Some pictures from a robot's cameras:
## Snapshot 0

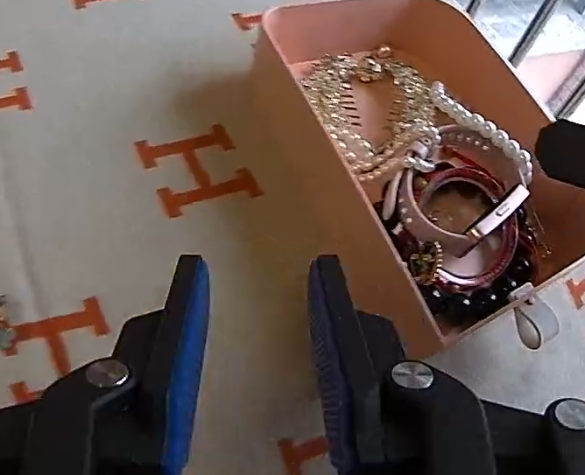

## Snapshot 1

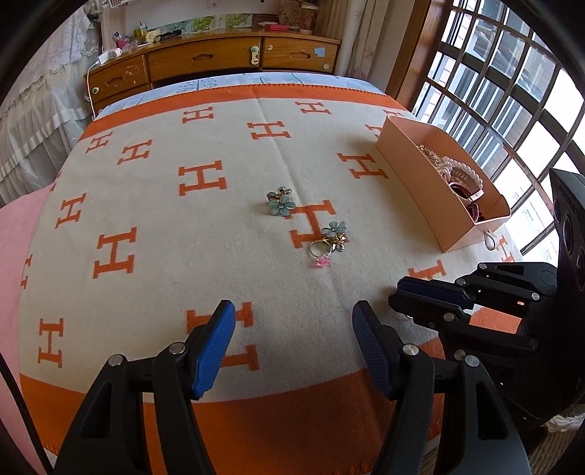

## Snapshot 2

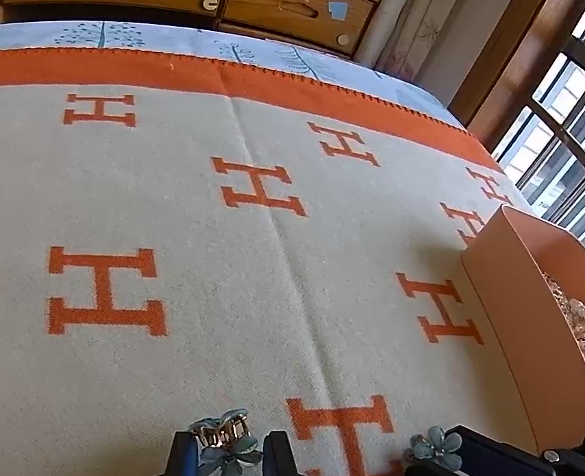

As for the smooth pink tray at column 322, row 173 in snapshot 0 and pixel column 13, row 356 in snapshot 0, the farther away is the smooth pink tray at column 322, row 173 in snapshot 0.
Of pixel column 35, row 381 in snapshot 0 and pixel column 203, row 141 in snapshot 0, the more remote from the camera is pixel column 203, row 141 in snapshot 0.
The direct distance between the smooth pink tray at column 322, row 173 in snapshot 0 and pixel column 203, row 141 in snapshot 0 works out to seven centimetres.
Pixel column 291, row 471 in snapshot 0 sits twenty centimetres from the camera.
